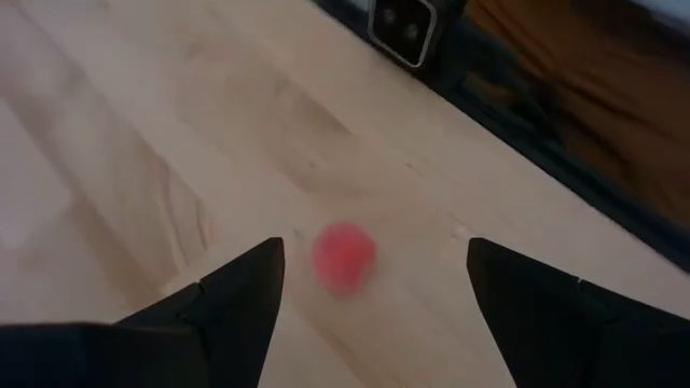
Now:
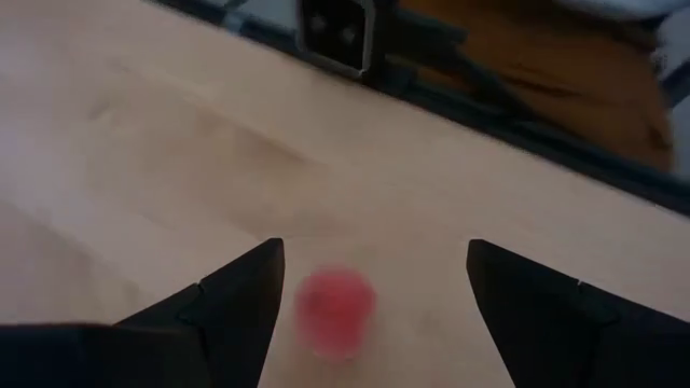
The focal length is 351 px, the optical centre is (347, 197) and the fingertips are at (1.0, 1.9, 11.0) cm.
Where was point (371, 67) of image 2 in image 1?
[424, 63]
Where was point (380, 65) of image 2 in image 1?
[433, 63]
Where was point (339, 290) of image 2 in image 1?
[348, 244]
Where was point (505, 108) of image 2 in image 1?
[534, 126]
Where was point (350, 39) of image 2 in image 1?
[413, 35]
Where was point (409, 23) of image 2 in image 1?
[468, 35]
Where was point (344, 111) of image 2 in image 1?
[392, 96]
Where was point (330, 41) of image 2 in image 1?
[396, 33]
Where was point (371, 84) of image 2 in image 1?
[421, 78]
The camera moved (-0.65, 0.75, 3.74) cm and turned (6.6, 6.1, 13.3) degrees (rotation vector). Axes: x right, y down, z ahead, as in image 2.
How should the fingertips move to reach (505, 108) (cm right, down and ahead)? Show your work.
Match in image 1: (534, 126)
Lens distortion: small
With the camera's turn undone = (534, 126) rotated by (-6.6, -6.1, -13.3) degrees = (470, 135)
Parallax in x = 470 - 505 = -35 px
Pixels from centre = 470 - 347 = 123 px
Depth = (focal length * move right - pixels from centre * move ahead) / parallax = (351 * (-0.65) - 123 * 3.74) / (-35) = (-228.15 - 460.02) / (-35) = -688.17 / (-35) = 19.7 cm
Right of the camera = (x - centre x) * depth / focal length = (505 - 347) * 19.7 / 351 = 8.9 cm
Down from the camera = (y - centre y) * depth / focal length = (108 - 197) * 19.7 / 351 = -5.0 cm
Offset = (right, down, depth) - fingertips = (8.9, -5.0, 19.7) - (1.0, 1.9, 11.0) = (7.9, -6.9, 8.7) cm
Is that point where the fingertips would close? no
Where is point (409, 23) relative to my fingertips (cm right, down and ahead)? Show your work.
Match in image 1: (468, 35)
Lens distortion: small
With the camera's turn undone = (468, 35) rotated by (-6.6, -6.1, -13.3) degrees = (390, 67)
Parallax in y = 67 - 23 = 44 px
Pixels from centre = 67 - 197 = -130 px
Depth = (focal length * move down - pixels from centre * move ahead) / parallax = (351 * 0.75 - (-130) * 3.74) / 44 = (263.25 - (-486.2)) / 44 = 749.45 / 44 = 17.0 cm
Right of the camera = (x - centre x) * depth / focal length = (409 - 347) * 17.0 / 351 = 3.0 cm
Down from the camera = (y - centre y) * depth / focal length = (23 - 197) * 17.0 / 351 = -8.4 cm
Offset = (right, down, depth) - fingertips = (3.0, -8.4, 17.0) - (1.0, 1.9, 11.0) = (2.0, -10.3, 6.0) cm
Is that point where the fingertips would close? no
